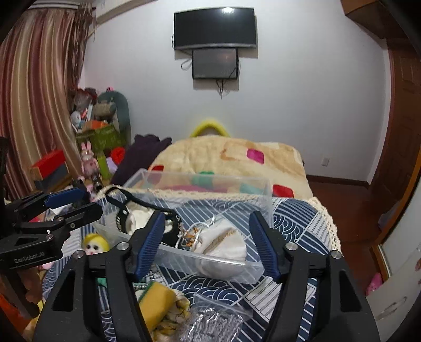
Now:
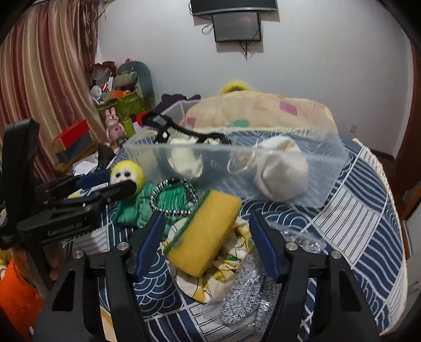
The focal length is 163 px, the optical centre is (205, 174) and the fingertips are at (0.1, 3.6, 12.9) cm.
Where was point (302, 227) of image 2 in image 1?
[233, 301]
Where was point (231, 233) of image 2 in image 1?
[173, 304]
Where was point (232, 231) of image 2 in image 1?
[174, 303]
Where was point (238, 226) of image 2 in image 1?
[178, 300]
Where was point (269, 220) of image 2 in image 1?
[205, 295]
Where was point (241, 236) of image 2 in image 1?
[180, 307]
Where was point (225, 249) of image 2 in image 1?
[168, 316]
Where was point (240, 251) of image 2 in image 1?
[179, 317]
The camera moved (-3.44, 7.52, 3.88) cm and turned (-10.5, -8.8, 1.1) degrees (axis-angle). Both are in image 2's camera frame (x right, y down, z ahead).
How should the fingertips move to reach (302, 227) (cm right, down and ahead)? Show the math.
Match in image 1: (233, 301)
Lens distortion: too large to triangulate
Estimated depth ≈ 14.1 cm
Right of the camera ≈ 10.0 cm
Down from the camera ≈ 5.5 cm
Offset = (right, down, depth) - fingertips = (10.0, 5.5, 14.1) - (0.1, 3.6, 12.9) = (9.9, 1.9, 1.2) cm
Between the fingers? no
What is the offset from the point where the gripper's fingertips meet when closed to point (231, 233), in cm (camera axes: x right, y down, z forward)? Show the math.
Match in image 1: (173, 304)
Lens distortion: too large to triangulate
Estimated depth ≈ 13.8 cm
Right of the camera ≈ 2.3 cm
Down from the camera ≈ 5.2 cm
Offset = (right, down, depth) - fingertips = (2.3, 5.2, 13.8) - (0.1, 3.6, 12.9) = (2.2, 1.6, 0.9) cm
Between the fingers? maybe
